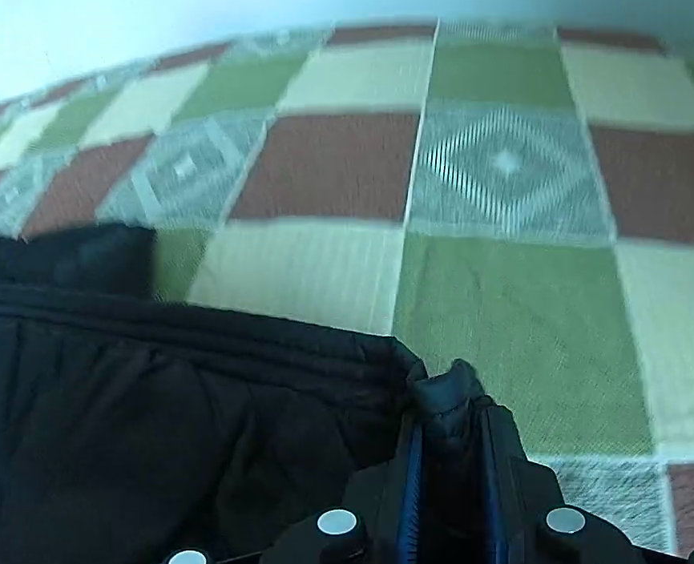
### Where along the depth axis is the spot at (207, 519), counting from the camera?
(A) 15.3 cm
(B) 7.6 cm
A

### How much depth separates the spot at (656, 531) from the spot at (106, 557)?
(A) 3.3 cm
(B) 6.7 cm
A

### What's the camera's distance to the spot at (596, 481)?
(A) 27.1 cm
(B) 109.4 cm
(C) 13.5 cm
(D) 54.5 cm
C

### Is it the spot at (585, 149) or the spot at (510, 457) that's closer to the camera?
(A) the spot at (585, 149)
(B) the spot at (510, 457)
B

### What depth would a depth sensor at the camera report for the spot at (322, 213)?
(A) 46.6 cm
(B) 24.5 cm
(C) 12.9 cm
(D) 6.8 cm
B

